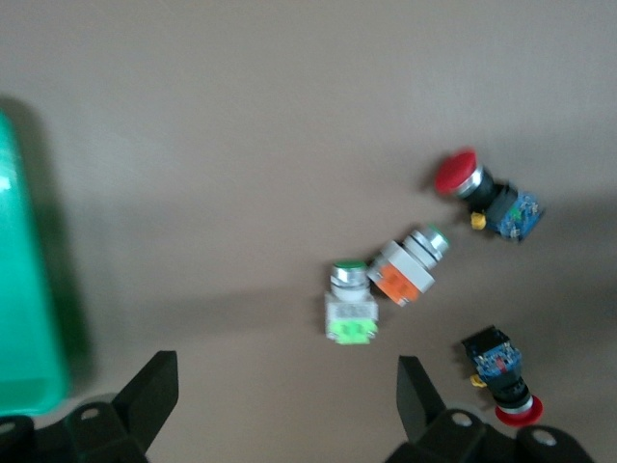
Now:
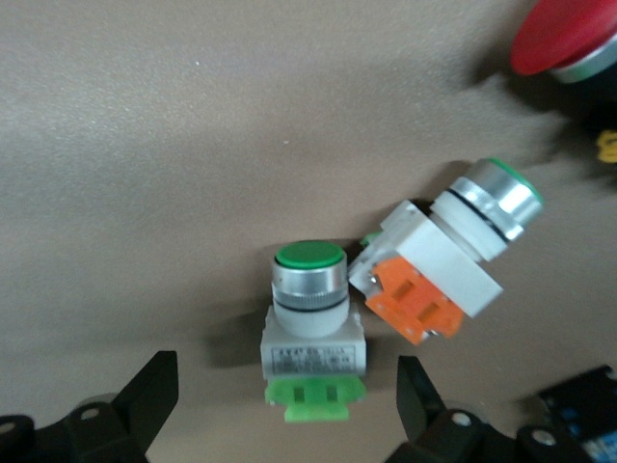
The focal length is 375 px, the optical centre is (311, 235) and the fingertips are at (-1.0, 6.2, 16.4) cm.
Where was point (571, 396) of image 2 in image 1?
[476, 340]
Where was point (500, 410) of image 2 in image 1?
[442, 351]
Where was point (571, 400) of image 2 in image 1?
[475, 342]
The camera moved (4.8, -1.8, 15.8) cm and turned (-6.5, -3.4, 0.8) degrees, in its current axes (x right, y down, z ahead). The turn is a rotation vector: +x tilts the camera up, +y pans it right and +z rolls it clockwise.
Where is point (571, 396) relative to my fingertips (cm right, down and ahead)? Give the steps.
In image 1: (476, 340)
Lens distortion: small
Corrected for the turn = (476, 340) rotated by (6.5, 3.4, -0.8) degrees = (500, 295)
Disparity in y = 295 - 396 = -101 px
Pixels from centre = 295 - 235 = 60 px
Depth = (focal length · move down - pixels from centre · move ahead) / disparity = (375 · (-1.8) - 60 · 15.8) / (-101) = (-675 - 948) / (-101) = -1623 / (-101) = 16.1 cm
Right of the camera ≈ 11.3 cm
Down from the camera ≈ 7.0 cm
Offset = (right, down, depth) - fingertips = (11.3, 7.0, 16.1) - (-1.0, 6.2, 16.4) = (12.3, 0.8, -0.3) cm
Between the fingers? no
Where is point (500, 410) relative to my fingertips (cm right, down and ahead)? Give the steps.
In image 1: (442, 351)
Lens distortion: small
Corrected for the turn = (442, 351) rotated by (6.5, 3.4, -0.8) degrees = (465, 306)
Disparity in y = 306 - 410 = -104 px
Pixels from centre = 306 - 235 = 71 px
Depth = (focal length · move down - pixels from centre · move ahead) / disparity = (375 · (-1.8) - 71 · 15.8) / (-104) = (-675 - 1121.8) / (-104) = -1796.8 / (-104) = 17.3 cm
Right of the camera ≈ 8.8 cm
Down from the camera ≈ 8.2 cm
Offset = (right, down, depth) - fingertips = (8.8, 8.2, 17.3) - (-1.0, 6.2, 16.4) = (9.8, 2.0, 0.9) cm
Between the fingers? no
